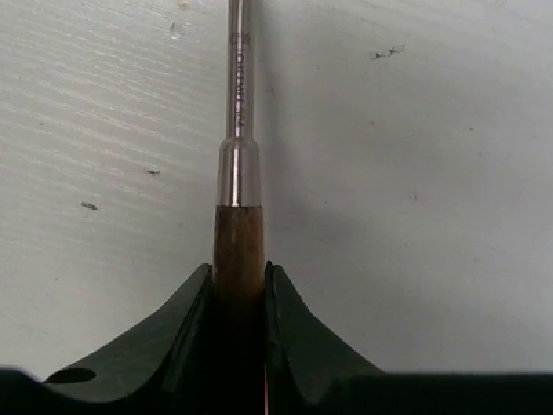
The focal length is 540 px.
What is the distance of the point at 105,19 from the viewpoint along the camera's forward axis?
0.449 feet

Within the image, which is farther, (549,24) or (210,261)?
(210,261)

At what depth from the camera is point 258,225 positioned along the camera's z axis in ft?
0.393

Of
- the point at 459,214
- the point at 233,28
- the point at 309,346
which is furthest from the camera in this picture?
the point at 459,214

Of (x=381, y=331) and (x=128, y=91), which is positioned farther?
(x=381, y=331)

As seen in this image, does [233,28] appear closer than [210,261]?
Yes

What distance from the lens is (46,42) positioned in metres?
0.139

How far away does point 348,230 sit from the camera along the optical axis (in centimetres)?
15.6

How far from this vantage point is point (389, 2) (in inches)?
5.31

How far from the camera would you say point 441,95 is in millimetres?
143

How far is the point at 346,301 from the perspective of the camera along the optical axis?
164 mm

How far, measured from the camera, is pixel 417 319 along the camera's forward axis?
0.546 ft

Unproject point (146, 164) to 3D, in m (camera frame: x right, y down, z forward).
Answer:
(-0.036, -0.012, 0.150)

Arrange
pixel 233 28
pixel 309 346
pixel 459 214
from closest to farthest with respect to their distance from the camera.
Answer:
1. pixel 309 346
2. pixel 233 28
3. pixel 459 214

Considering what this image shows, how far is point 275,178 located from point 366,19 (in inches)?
1.87

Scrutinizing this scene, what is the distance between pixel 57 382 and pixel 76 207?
90 mm

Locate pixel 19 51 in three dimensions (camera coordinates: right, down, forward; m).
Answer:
(-0.067, -0.041, 0.139)

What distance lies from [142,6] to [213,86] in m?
0.026

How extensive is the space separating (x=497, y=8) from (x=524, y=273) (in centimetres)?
7.6

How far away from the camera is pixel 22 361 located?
0.173 metres

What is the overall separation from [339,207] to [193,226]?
0.042 meters

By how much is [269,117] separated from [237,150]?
0.031 m

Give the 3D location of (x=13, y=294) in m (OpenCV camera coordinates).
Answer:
(-0.082, 0.027, 0.164)
